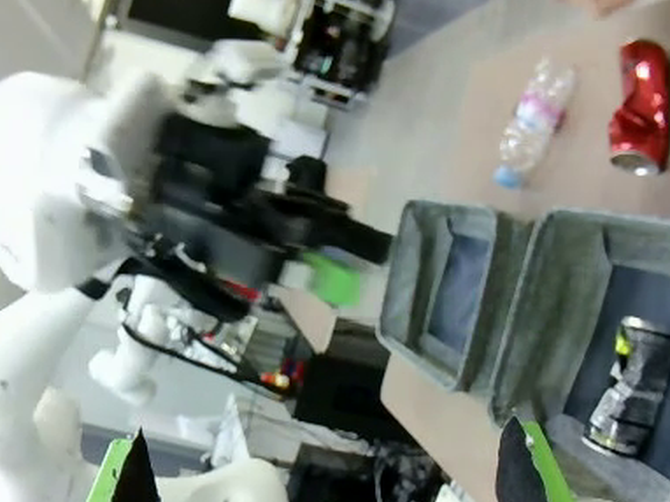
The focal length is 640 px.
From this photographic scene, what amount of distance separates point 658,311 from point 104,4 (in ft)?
15.305

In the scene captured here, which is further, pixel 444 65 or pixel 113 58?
pixel 113 58

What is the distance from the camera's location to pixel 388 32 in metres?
4.486

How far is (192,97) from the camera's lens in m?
0.419

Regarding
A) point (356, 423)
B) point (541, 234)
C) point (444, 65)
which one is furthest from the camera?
point (444, 65)

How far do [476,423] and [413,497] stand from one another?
2.088m

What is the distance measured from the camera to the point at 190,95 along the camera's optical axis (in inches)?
16.42

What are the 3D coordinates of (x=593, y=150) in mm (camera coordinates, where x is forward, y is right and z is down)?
(681, 291, -113)

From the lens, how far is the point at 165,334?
5.619 ft

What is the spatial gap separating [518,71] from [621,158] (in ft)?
1.207

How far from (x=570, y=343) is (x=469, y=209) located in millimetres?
261

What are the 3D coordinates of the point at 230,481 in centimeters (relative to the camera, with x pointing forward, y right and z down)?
(86.6, -14.4, 32.7)

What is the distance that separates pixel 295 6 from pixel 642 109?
385.0cm

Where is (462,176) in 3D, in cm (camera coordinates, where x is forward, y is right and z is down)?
(101.3, 20.3, -11.9)

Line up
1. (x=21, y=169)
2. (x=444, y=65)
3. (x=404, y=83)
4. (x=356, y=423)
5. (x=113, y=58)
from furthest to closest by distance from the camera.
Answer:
(x=113, y=58), (x=404, y=83), (x=444, y=65), (x=356, y=423), (x=21, y=169)

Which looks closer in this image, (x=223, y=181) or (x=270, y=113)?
(x=223, y=181)

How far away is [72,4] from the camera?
4148 millimetres

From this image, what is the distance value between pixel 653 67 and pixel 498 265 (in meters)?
0.273

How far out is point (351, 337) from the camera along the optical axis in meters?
2.077

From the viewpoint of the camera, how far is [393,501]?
2.835 meters

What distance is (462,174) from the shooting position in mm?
1013

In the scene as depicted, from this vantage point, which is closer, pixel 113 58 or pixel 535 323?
pixel 535 323

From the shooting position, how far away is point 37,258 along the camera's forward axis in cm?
44.9
